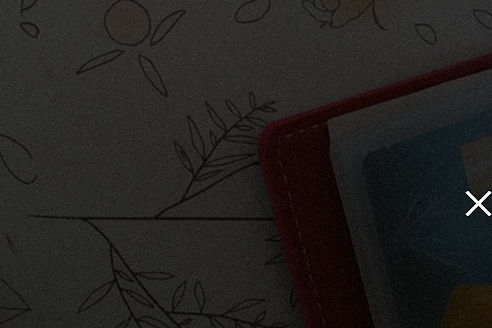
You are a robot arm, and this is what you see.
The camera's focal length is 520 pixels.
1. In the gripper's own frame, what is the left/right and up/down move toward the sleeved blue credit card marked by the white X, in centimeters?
Right by 5.9 cm and up by 1.1 cm
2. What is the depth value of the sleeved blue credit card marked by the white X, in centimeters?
10.6 cm
